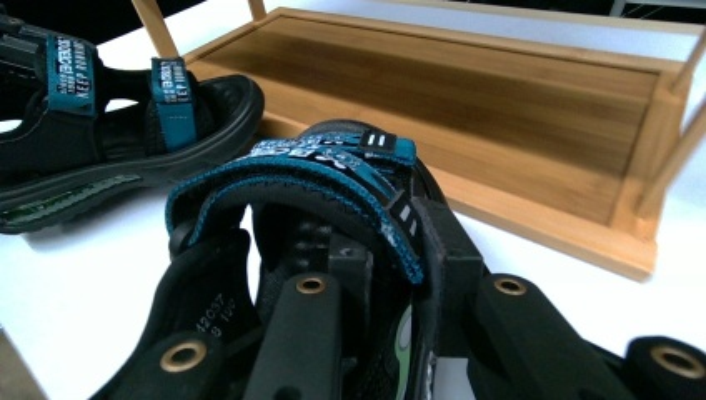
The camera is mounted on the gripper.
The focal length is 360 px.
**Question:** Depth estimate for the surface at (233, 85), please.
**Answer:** 25.8 centimeters

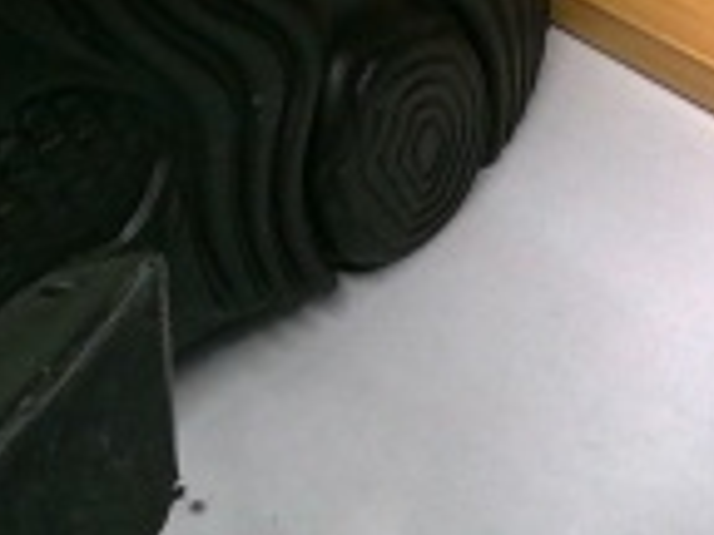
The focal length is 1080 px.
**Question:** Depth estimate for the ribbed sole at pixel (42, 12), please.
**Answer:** 11.3 centimeters

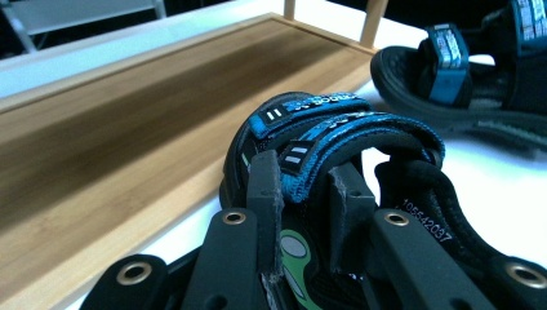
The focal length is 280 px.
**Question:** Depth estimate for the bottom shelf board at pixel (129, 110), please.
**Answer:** 26.3 centimeters

